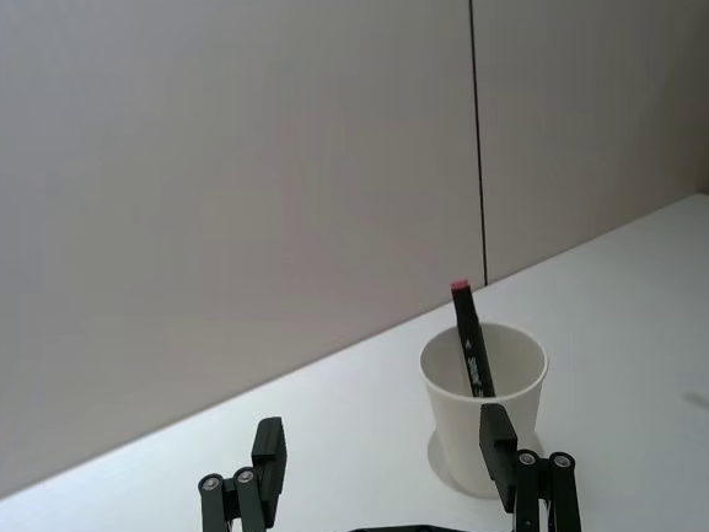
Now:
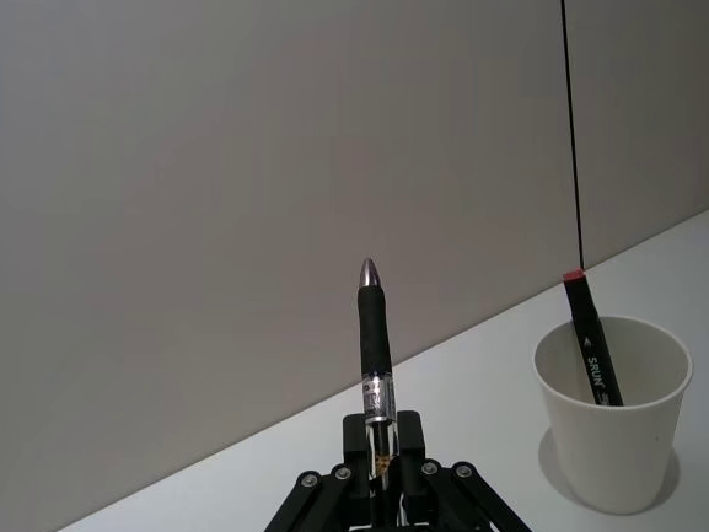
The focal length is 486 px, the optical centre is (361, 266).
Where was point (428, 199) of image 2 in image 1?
[345, 210]
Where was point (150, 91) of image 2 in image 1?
[74, 86]
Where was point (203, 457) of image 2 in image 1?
[110, 451]
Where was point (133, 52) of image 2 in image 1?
[58, 47]
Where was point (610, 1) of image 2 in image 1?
[516, 45]
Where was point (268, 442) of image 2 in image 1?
[177, 437]
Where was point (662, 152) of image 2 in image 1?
[560, 182]
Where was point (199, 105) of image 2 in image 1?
[124, 104]
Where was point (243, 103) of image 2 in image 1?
[169, 106]
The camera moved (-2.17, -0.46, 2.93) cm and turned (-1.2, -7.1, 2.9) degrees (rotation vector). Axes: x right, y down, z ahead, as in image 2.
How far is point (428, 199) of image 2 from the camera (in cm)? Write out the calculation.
Match in image 1: (345, 210)
Lens distortion: small
Without the rotation = (345, 210) rotated by (1.2, 7.1, -2.9) degrees = (402, 199)
Disparity in x = 402 - 428 = -26 px
Pixels from centre = 402 - 361 = 41 px
Depth = (focal length * move right - pixels from centre * move ahead) / disparity = (486 * (-2.17) - 41 * 2.93) / (-26) = (-1054.62 - 120.13) / (-26) = -1174.75 / (-26) = 45.2 cm
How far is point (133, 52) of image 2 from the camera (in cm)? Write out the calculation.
Match in image 1: (58, 47)
Lens distortion: small
Without the rotation = (58, 47) rotated by (1.2, 7.1, -2.9) degrees = (124, 63)
Disparity in y = 63 - 52 = 11 px
Pixels from centre = 63 - 266 = -203 px
Depth = (focal length * move down - pixels from centre * move ahead) / disparity = (486 * (-0.46) - (-203) * 2.93) / 11 = (-223.56 - (-594.79)) / 11 = 371.23 / 11 = 33.7 cm
